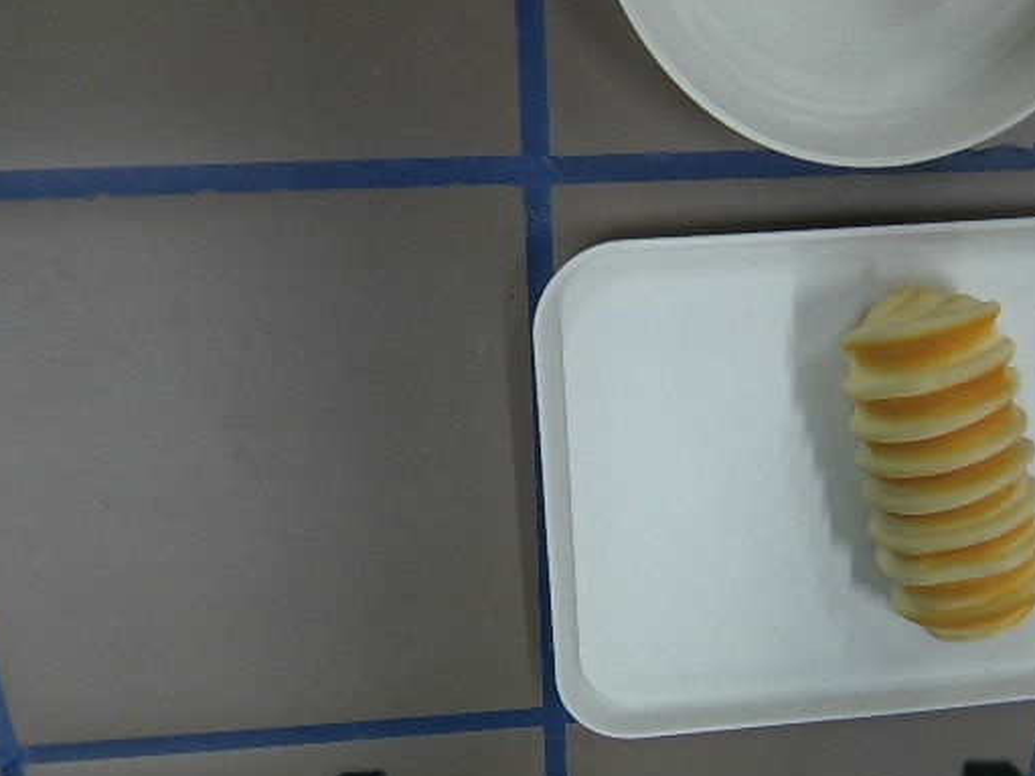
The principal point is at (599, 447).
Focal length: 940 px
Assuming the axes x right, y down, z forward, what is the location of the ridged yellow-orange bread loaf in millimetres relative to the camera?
(128, 3, 348)
